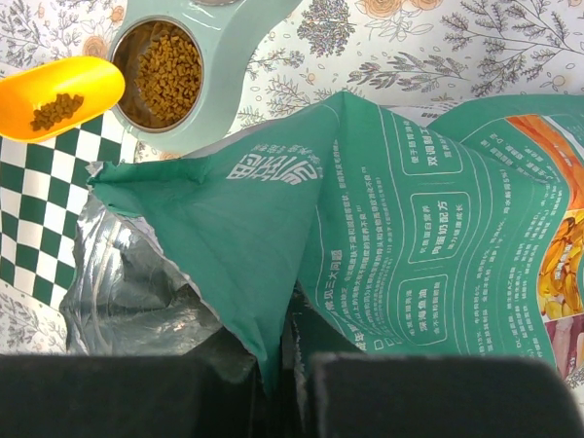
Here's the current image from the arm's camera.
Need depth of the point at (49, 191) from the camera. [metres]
That's 0.574 m.
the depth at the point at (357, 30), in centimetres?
Depth: 42.2 cm.
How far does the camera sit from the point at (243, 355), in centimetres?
About 7.7 cm from the camera.
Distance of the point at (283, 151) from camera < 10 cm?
No
